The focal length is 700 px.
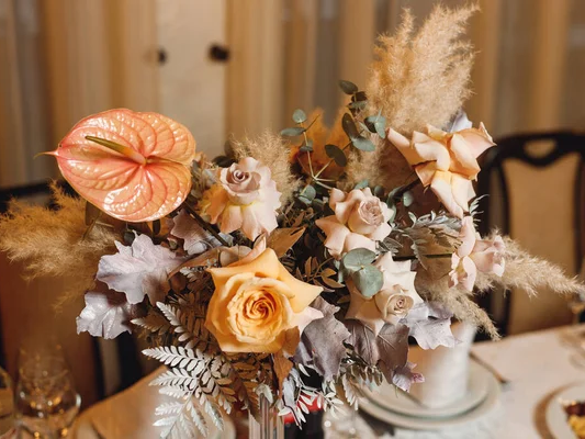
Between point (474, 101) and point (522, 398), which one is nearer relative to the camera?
point (522, 398)

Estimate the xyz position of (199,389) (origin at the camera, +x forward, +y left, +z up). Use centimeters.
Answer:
(67, 9, -16)

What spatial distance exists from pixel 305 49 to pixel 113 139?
172 cm

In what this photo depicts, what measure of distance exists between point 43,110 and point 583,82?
188cm

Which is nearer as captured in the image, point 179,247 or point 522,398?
point 179,247

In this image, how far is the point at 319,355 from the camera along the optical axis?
68 centimetres

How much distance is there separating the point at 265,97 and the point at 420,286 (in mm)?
1627

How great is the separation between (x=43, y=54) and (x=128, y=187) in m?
1.51

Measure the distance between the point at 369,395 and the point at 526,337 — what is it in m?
0.43

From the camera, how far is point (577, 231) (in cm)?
187

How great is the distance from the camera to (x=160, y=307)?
2.18 ft

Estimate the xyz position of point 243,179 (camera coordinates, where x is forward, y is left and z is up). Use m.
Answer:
(0.64, 0.04, 0.04)

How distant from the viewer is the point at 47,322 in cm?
134

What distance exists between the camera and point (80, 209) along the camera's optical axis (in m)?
0.76

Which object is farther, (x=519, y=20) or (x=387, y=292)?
(x=519, y=20)

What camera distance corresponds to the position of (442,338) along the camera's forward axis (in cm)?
73

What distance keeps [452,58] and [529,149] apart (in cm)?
118

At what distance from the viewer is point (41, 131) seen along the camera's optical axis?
2.05 metres

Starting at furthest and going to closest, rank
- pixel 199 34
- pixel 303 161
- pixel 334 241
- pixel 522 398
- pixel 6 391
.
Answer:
pixel 199 34 > pixel 522 398 > pixel 6 391 > pixel 303 161 > pixel 334 241

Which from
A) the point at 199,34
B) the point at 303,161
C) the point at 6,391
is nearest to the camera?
the point at 303,161

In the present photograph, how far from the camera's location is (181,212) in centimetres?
71

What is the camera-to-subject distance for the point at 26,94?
201 centimetres

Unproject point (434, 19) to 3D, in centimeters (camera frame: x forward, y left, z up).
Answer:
(75, -15, 21)
